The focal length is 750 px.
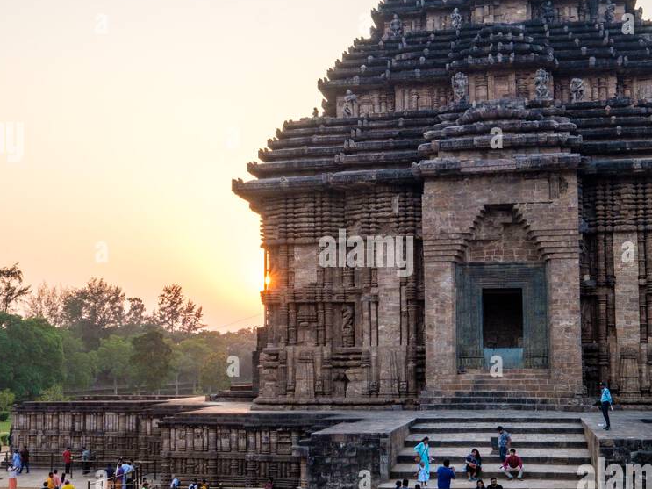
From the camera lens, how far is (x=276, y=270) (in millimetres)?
24947

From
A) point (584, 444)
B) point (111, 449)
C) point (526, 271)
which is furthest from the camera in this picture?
point (111, 449)

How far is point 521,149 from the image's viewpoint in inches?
875

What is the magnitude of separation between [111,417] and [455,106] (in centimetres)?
1608

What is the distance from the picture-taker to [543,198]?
860 inches

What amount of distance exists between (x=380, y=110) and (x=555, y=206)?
974 centimetres

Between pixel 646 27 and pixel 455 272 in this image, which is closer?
pixel 455 272

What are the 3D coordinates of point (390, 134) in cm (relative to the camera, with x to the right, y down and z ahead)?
(215, -364, 2514)

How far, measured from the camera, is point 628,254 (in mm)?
22088

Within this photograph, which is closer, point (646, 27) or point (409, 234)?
point (409, 234)

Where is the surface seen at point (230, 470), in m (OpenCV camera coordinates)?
(-2.67, 6.31, 20.75)

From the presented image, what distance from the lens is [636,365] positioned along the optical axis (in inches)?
842

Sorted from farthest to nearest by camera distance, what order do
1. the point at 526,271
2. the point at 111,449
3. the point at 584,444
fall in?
the point at 111,449, the point at 526,271, the point at 584,444

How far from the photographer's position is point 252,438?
2056cm

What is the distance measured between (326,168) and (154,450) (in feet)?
36.1

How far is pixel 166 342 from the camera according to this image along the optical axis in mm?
67865

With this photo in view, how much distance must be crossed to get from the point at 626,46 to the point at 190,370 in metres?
59.9

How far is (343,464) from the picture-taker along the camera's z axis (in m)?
15.6

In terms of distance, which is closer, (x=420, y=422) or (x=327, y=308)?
(x=420, y=422)

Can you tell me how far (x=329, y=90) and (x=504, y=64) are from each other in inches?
273

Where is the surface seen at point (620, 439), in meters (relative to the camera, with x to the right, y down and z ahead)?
(5.92, 3.90, 14.52)

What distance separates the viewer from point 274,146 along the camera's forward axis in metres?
26.7

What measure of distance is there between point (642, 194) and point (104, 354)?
60.9m
